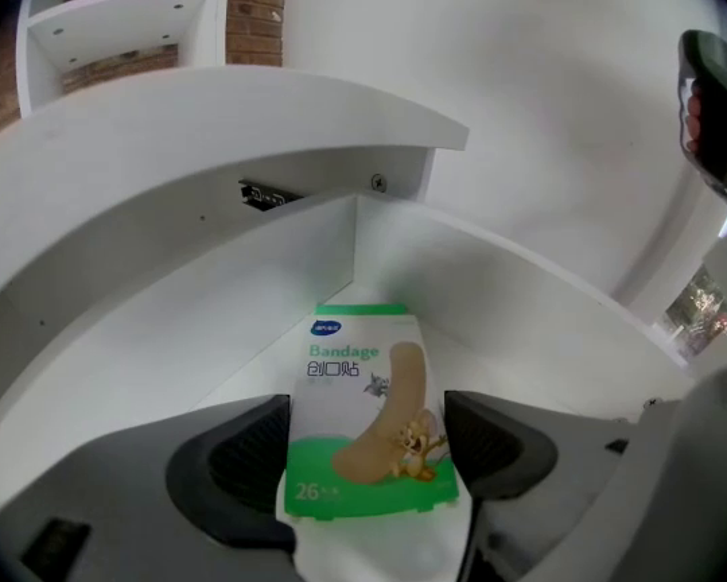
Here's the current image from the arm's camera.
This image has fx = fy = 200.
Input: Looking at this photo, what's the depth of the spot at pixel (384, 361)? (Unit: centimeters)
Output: 10.9 centimeters
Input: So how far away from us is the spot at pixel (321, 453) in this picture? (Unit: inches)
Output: 3.1 inches
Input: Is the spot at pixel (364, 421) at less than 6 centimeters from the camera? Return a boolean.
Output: False
